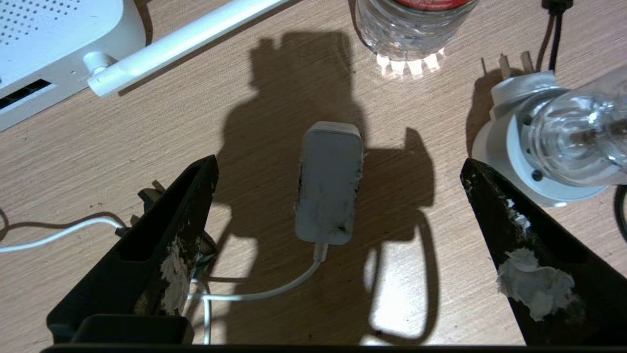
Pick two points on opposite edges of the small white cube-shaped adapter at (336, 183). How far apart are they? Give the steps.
Real span ≈ 2.7 cm
Endpoints: (300, 180), (358, 185)
Apparent span = sqrt((358 - 300)^2 + (185 - 180)^2) = 58 px
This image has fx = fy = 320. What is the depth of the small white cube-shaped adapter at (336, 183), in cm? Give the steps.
Distance from the camera = focal length * real span / apparent span = 320 * 2.7 / 58 = 14.9 cm
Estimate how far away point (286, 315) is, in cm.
19.3
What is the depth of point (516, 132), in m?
0.15
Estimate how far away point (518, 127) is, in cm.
15.3
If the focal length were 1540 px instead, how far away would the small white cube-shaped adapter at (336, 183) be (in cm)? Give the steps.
Distance from the camera = focal length * real span / apparent span = 1540 * 2.7 / 58 = 71.7 cm
